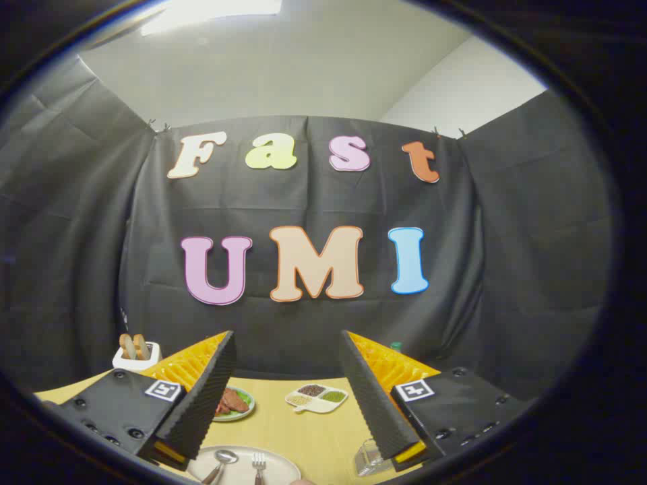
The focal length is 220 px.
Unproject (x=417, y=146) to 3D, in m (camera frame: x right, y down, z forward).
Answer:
(0.513, -0.579, 0.992)

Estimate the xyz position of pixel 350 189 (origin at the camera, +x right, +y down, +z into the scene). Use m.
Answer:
(0.118, -0.252, 0.894)

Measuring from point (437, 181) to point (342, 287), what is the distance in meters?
0.743

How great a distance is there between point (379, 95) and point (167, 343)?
2.714 meters

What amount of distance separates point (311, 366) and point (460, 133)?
1.634 meters

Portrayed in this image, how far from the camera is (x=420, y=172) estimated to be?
3.105 feet

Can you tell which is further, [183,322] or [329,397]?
[183,322]

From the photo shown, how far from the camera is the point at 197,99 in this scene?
1374mm

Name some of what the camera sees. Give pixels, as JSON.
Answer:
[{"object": "plate", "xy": [280, 463]}, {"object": "spoon", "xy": [223, 459]}]

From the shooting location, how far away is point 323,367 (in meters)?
0.718

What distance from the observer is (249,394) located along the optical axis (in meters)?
0.471

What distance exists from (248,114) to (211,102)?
0.403m

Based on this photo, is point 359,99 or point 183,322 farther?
point 359,99

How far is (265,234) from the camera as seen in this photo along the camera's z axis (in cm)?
81.3

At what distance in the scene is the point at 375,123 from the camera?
3.346 feet

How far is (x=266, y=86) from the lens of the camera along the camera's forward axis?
1462mm

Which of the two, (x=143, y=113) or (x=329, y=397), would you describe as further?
(x=143, y=113)

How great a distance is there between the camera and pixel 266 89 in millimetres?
1500
